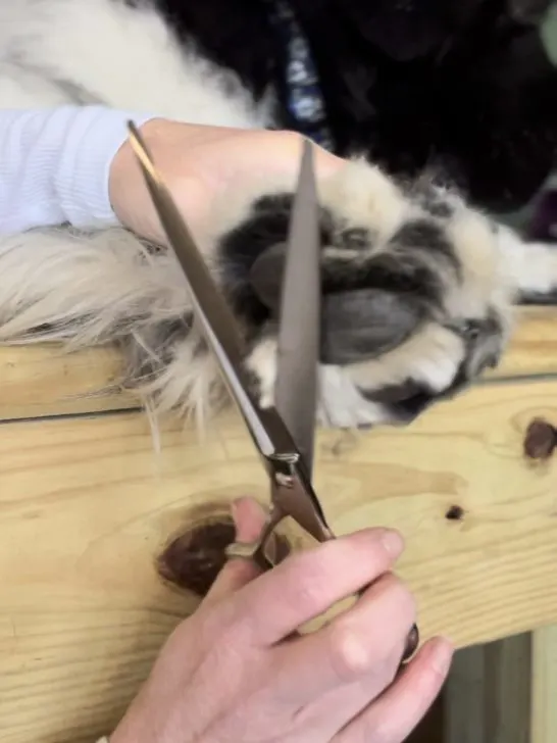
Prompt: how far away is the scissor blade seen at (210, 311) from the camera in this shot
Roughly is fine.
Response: 48cm

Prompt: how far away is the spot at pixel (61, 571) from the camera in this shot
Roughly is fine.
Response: 55cm

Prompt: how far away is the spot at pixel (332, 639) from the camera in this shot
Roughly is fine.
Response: 51cm

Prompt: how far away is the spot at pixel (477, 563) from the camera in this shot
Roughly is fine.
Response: 68cm

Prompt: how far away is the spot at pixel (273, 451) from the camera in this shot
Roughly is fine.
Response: 50cm

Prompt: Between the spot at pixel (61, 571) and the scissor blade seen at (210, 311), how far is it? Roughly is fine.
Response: 14cm

